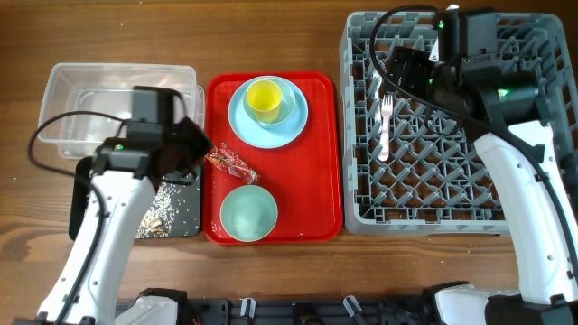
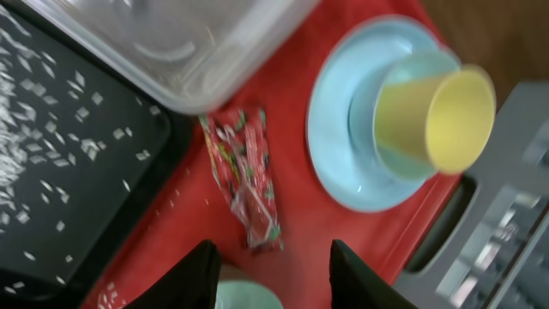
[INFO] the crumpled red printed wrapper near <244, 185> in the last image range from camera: 234 millimeters
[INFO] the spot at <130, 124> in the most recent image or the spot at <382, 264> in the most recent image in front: The spot at <130, 124> in the most recent image
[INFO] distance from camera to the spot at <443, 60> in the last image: 243 millimeters
